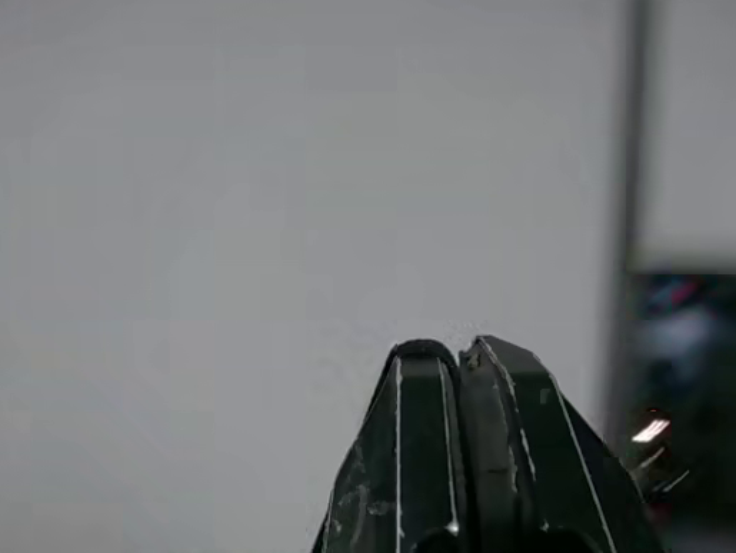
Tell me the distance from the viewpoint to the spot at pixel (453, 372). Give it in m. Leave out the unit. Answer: 0.083
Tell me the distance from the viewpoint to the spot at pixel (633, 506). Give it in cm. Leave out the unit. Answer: 6.1
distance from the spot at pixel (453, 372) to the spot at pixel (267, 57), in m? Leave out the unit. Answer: 0.839
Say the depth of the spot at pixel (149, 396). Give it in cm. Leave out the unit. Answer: 81.6
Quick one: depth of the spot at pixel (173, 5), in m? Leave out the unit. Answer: 0.861
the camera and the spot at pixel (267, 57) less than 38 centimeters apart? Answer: no
